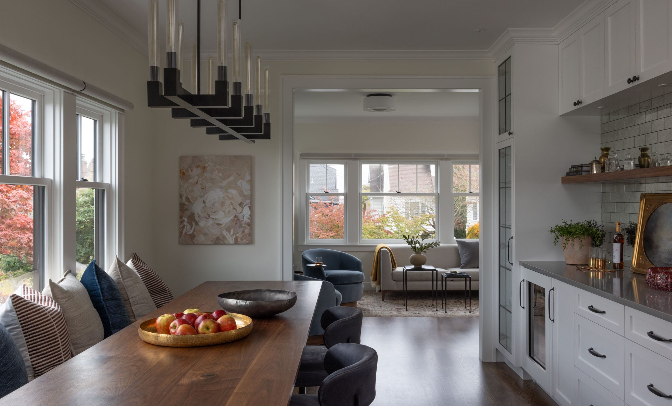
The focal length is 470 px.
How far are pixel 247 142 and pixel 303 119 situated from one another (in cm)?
476

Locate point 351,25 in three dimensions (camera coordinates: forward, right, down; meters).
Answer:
(3.46, 0.11, -1.31)

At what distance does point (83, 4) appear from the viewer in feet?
9.65

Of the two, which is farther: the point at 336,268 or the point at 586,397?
the point at 336,268

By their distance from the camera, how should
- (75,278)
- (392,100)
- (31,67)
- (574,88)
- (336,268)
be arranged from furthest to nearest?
(336,268), (392,100), (574,88), (75,278), (31,67)

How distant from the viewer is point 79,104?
311 cm

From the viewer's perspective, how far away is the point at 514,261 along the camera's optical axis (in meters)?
3.57

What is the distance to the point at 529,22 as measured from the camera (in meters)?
3.42

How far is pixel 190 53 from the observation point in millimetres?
4070

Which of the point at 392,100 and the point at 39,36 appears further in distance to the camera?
the point at 392,100

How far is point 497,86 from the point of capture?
402 cm

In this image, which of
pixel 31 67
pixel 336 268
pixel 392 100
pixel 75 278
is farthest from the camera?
pixel 336 268

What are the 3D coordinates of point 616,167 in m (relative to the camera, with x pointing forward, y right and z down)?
(3.04, 1.82, -0.23)

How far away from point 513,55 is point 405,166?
4053 mm

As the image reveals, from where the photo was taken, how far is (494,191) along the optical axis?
3982 millimetres

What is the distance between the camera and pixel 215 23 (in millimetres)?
3455

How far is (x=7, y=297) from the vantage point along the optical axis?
2.44 meters

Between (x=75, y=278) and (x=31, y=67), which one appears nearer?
(x=31, y=67)

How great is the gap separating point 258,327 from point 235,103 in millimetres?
986

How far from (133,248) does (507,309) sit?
3063 millimetres

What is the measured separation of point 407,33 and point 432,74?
0.58 meters

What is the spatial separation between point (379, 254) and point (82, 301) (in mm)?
4674

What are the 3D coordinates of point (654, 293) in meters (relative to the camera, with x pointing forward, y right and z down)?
(2.33, 1.59, 0.45)
